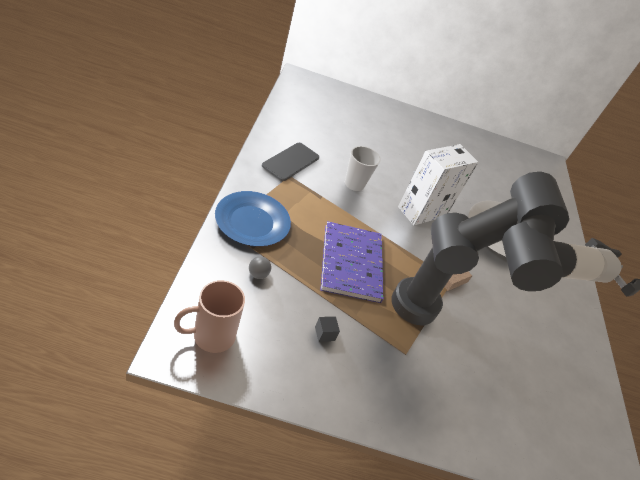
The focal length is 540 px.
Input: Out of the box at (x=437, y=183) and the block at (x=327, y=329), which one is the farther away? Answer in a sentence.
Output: I'd go with the box.
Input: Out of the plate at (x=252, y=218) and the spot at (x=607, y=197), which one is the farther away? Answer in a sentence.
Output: I'd go with the spot at (x=607, y=197).
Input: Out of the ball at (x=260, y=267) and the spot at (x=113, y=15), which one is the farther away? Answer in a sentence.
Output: I'd go with the spot at (x=113, y=15).
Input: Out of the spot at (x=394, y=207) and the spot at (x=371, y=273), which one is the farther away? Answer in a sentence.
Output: I'd go with the spot at (x=394, y=207).
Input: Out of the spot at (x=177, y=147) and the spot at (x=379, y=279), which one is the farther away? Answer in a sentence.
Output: I'd go with the spot at (x=177, y=147).
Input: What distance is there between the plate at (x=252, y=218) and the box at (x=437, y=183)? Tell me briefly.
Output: Straight line: 0.400 meters.
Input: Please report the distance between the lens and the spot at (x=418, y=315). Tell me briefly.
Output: 1.012 meters, roughly.
